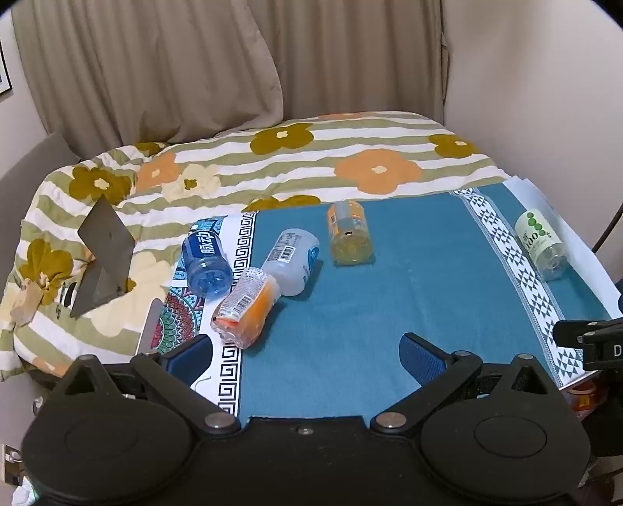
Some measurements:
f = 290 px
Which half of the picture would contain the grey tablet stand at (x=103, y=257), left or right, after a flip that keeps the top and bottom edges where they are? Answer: Right
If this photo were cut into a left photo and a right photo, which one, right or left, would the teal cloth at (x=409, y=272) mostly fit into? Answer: Right
